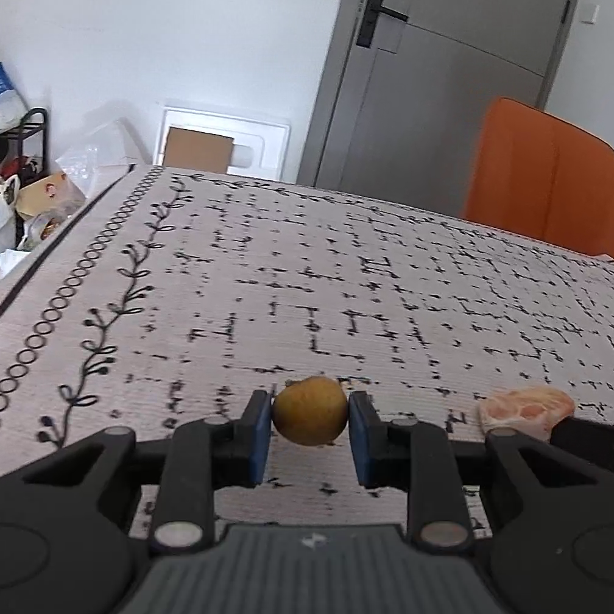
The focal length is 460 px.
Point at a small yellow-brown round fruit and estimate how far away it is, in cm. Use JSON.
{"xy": [308, 409], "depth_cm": 13.8}
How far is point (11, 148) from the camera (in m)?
1.338
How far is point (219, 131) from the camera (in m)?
1.525
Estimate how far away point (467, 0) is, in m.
1.318
